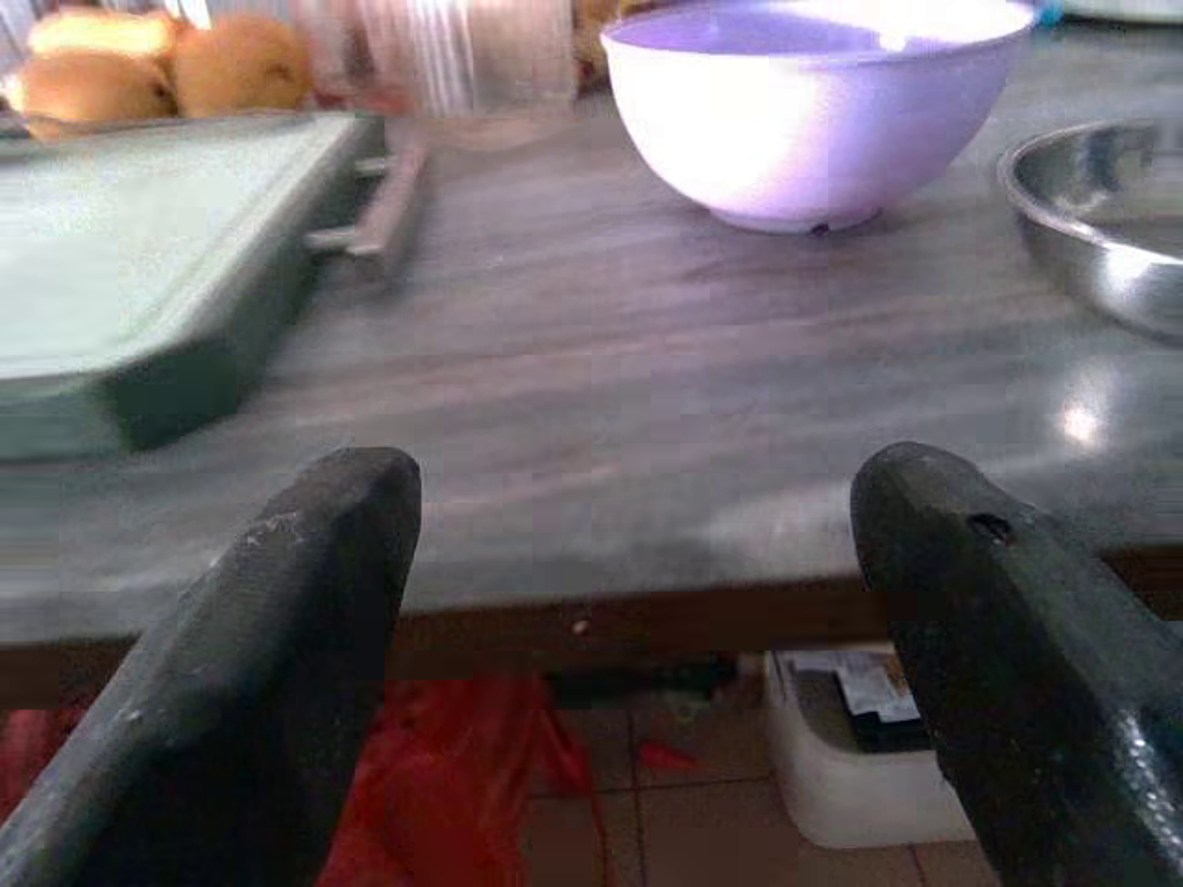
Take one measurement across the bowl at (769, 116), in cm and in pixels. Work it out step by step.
True span ~ 11.2 cm
Opposite edges: (620, 116), (987, 116)
Apparent span = 987 - 620 = 367 px
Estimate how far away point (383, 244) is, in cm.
24.2
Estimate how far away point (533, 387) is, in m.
0.20
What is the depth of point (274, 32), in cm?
45.7
